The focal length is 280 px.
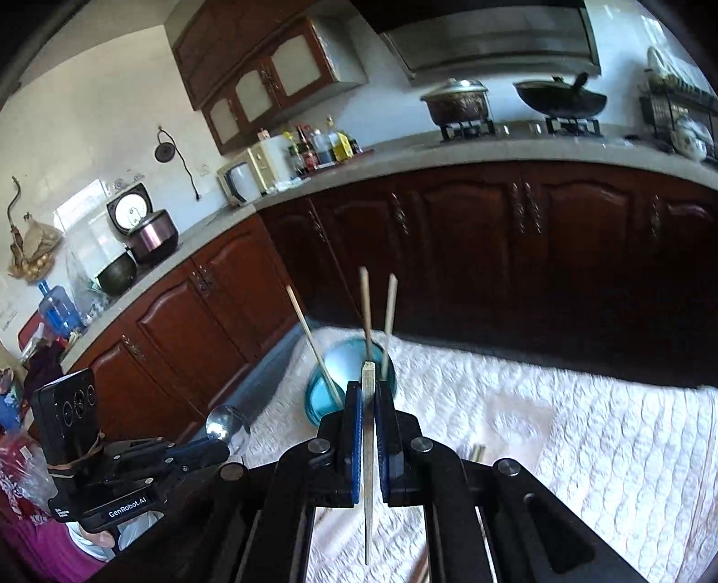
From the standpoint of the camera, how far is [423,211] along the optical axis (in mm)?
873

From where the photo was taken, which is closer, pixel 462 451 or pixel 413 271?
pixel 462 451

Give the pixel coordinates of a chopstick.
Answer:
[368, 451]

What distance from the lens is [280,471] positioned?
0.063 meters

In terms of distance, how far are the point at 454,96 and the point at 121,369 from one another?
159.4 cm

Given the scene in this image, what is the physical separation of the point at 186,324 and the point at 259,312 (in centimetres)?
40.2

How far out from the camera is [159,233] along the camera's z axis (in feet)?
3.287

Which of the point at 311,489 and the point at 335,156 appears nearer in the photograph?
the point at 311,489

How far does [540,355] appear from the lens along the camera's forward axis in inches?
36.35

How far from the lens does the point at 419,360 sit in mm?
408

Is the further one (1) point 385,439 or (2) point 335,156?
(2) point 335,156

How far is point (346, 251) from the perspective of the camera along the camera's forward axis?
1.178 meters

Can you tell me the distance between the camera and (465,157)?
67.3 centimetres

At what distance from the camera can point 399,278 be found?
1.110 m

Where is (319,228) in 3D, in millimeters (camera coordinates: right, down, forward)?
(-168, -270, 1179)

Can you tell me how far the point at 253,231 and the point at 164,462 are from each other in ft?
4.273

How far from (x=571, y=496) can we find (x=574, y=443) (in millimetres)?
69

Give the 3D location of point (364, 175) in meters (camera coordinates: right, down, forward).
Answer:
(0.017, -0.393, 0.891)
